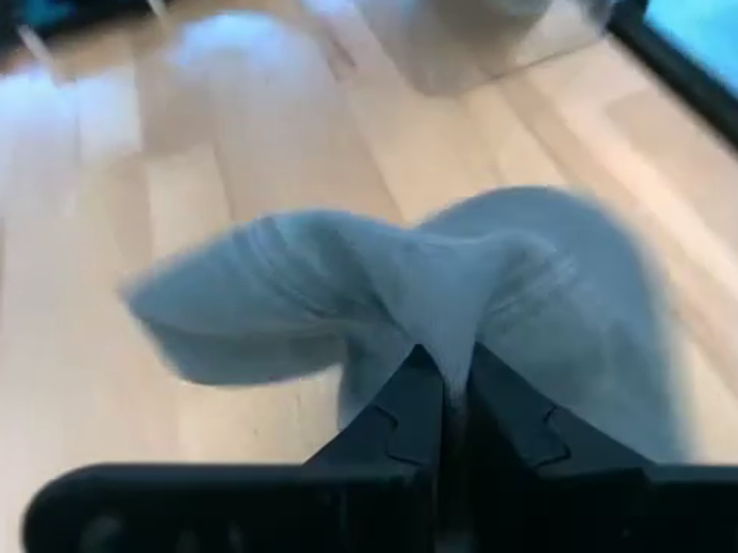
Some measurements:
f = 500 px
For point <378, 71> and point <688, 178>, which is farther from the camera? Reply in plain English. point <378, 71>
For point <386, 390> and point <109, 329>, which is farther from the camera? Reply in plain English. point <109, 329>
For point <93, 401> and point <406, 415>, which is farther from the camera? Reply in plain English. point <93, 401>
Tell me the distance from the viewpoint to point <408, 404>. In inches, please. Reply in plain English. 2.9 inches from the camera.
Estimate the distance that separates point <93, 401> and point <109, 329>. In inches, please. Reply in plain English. Around 1.6 inches, point to point.
